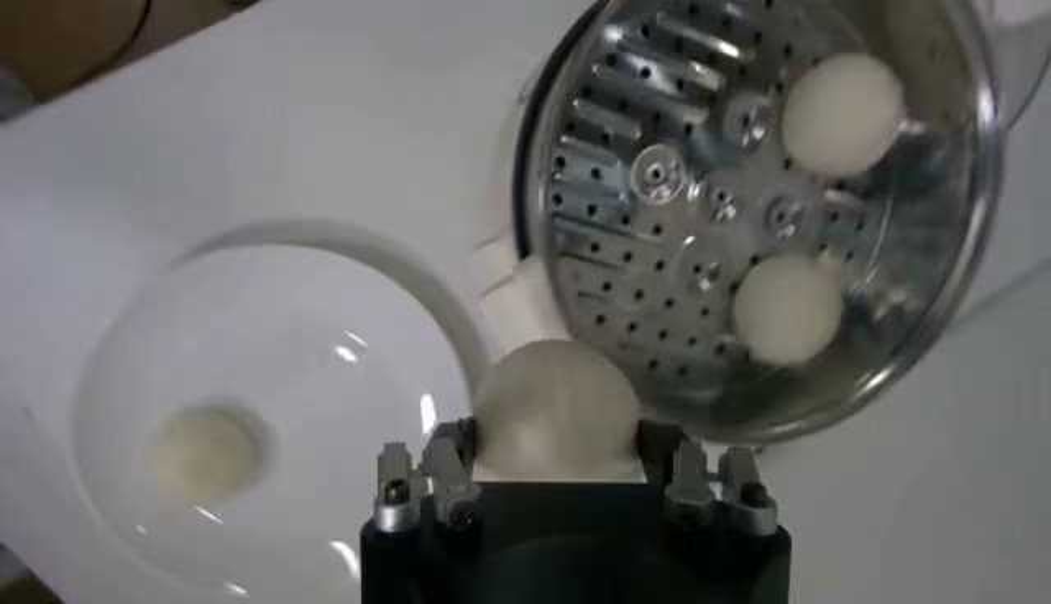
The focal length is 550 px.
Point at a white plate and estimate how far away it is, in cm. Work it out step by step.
Pixel: (275, 332)
Opposite edges: (168, 572), (354, 261)
Size in the image = sqrt((354 - 168)**2 + (572 - 261)**2) = 362 px
Actual size ~ 32.2 cm
Depth = focal length * actual size / size in the image = 550 * 32.2 / 362 = 48.9 cm
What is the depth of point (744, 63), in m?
0.356
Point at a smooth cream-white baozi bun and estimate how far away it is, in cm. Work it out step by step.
Pixel: (844, 105)
Opposite edges: (803, 76), (882, 155)
Size in the image = sqrt((882 - 803)**2 + (155 - 76)**2) = 112 px
Actual size ~ 7.2 cm
Depth = focal length * actual size / size in the image = 550 * 7.2 / 112 = 35.4 cm
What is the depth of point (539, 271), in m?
0.298
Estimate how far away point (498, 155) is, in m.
0.478
